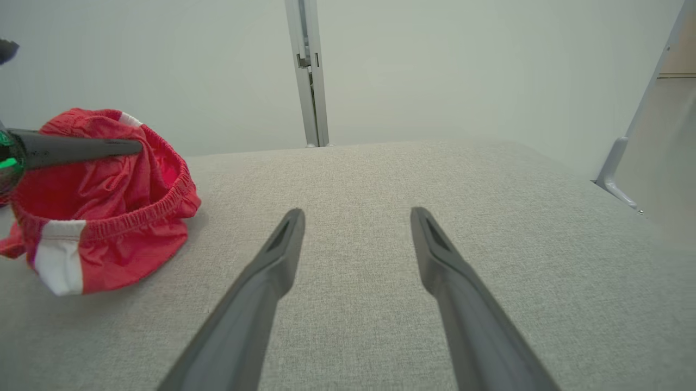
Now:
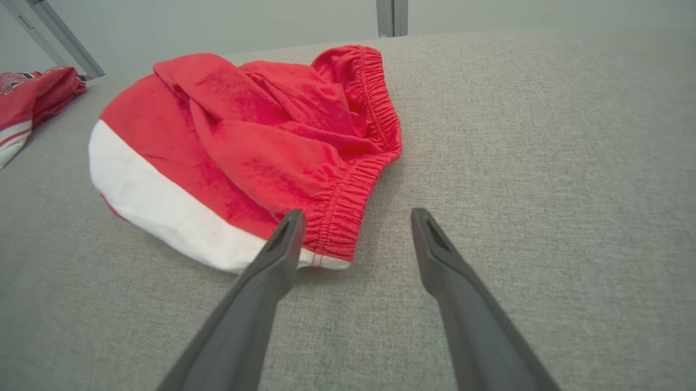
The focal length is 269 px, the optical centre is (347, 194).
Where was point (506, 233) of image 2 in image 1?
[381, 256]
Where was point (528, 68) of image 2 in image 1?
[397, 166]
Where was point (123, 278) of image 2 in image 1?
[104, 323]
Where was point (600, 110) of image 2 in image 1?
[434, 187]
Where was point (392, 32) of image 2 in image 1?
[318, 142]
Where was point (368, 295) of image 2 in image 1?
[301, 301]
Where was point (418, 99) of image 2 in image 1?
[330, 186]
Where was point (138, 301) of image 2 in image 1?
[121, 337]
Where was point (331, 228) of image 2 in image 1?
hidden
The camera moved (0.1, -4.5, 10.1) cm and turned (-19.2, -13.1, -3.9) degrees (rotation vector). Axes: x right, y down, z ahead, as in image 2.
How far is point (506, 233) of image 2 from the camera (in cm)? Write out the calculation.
Match in image 1: (381, 256)
Lens distortion: small
Corrected for the turn = (381, 256) rotated by (19.2, 13.1, 3.9) degrees = (444, 170)
Parallax in y = 170 − 233 = -63 px
Pixels from centre = 170 − 194 = -24 px
Depth = (focal length × move down − pixels from centre × move ahead) / parallax = (269 × (-4.5) − (-24) × 10.1) / (-63) = (-1210.5 − (-242.4)) / (-63) = -968.1 / (-63) = 15.4 cm
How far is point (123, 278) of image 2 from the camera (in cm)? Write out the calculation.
Match in image 1: (104, 323)
Lens distortion: too large to triangulate
Estimated depth ≈ 17.7 cm
